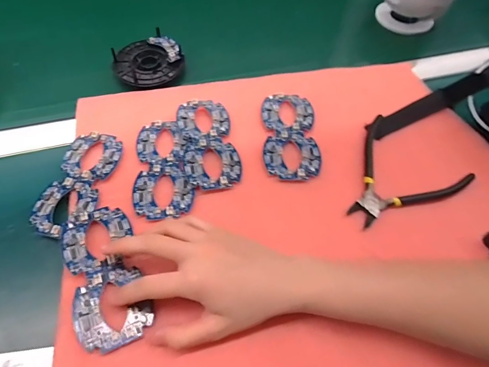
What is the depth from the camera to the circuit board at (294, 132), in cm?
40.4
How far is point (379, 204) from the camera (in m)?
0.362
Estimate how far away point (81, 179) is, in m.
0.358
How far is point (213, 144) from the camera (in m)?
0.390
